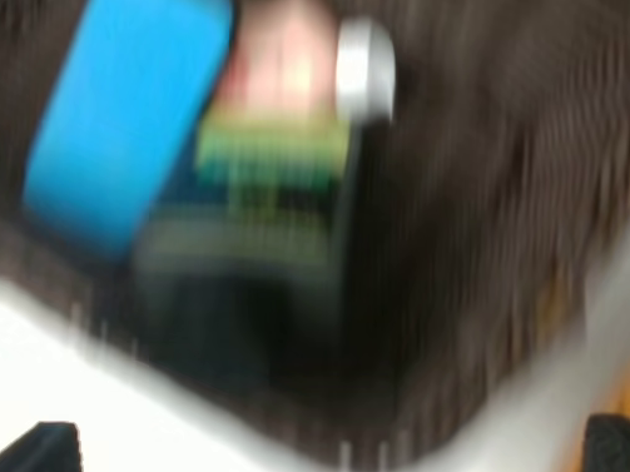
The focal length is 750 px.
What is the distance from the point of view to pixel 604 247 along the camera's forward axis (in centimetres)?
25.0

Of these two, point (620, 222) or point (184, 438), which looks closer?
point (620, 222)

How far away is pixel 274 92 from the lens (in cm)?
31.7

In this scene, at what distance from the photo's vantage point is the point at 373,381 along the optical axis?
12.27 inches

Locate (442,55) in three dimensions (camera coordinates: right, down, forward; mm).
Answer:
(56, -79, 336)

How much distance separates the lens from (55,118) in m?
0.314

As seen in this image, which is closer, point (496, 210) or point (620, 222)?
point (620, 222)

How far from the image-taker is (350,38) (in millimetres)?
320

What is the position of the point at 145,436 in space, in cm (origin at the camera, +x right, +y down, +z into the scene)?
(-7.3, 8.6, 32.1)

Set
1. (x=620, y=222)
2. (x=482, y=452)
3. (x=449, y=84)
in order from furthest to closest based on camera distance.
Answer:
(x=449, y=84) > (x=482, y=452) > (x=620, y=222)

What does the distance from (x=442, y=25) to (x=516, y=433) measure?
177 millimetres

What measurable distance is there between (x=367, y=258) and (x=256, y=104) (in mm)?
80

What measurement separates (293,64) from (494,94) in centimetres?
8.7

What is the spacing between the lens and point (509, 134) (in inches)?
12.85

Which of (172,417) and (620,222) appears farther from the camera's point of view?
(172,417)

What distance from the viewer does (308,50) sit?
319 mm

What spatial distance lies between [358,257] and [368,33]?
9.6 centimetres

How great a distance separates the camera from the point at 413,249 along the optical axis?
322mm

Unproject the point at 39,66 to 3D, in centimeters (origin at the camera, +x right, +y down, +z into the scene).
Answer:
(-13.0, -8.0, 36.2)

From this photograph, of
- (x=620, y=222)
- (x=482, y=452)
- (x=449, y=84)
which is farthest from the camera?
(x=449, y=84)

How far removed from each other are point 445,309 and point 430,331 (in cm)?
1.1

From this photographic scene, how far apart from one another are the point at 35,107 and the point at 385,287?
0.185 meters

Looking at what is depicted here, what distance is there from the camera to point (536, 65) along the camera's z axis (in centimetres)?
32.1
